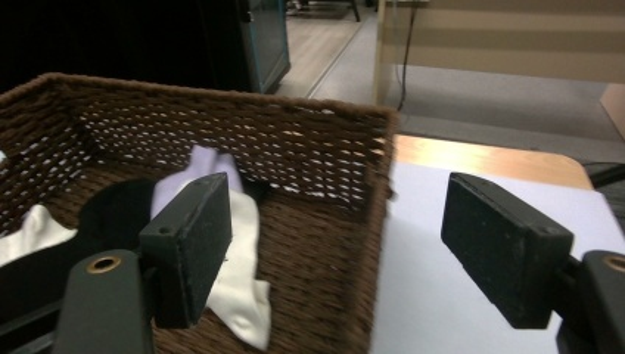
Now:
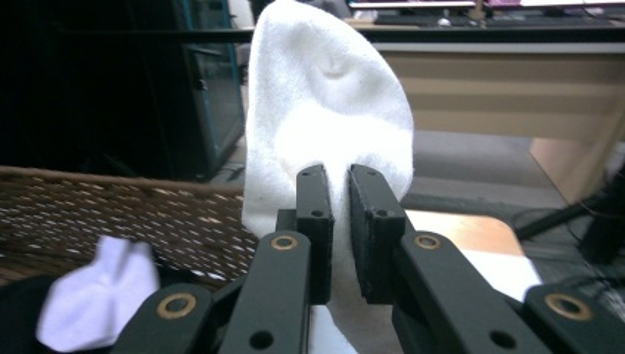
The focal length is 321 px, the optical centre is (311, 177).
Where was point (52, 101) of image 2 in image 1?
[108, 31]
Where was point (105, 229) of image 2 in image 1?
[192, 141]
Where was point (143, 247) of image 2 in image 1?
[228, 157]
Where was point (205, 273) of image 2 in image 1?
[281, 186]
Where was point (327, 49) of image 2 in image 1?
out of view
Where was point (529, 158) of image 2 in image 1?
[598, 108]
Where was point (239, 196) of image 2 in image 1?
[326, 110]
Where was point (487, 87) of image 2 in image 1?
[563, 22]
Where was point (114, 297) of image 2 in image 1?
hidden
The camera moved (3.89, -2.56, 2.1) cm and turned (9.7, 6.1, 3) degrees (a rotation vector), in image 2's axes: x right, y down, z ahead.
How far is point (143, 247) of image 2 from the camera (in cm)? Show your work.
In image 1: (228, 157)
Lens distortion: small
Corrected for the turn = (228, 157) rotated by (-9.7, -6.1, -3) degrees = (190, 217)
Shift in x = 190 − 143 = 47 px
Pixels from centre = 190 − 311 = -121 px
Depth = (focal length × move right − pixels from centre × move ahead) ÷ shift = (321 × 3.89 − (-121) × 2.1) ÷ 47 = (1248.69 − (-254.1)) ÷ 47 = 1502.79 ÷ 47 = 32.0 cm
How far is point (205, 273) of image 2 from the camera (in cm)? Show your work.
In image 1: (281, 186)
Lens distortion: small
Corrected for the turn = (281, 186) rotated by (-9.7, -6.1, -3) degrees = (247, 244)
Shift in x = 247 − 205 = 42 px
Pixels from centre = 247 − 311 = -64 px
Depth = (focal length × move right − pixels from centre × move ahead) ÷ shift = (321 × 3.89 − (-64) × 2.1) ÷ 42 = (1248.69 − (-134.4)) ÷ 42 = 1383.09 ÷ 42 = 32.9 cm
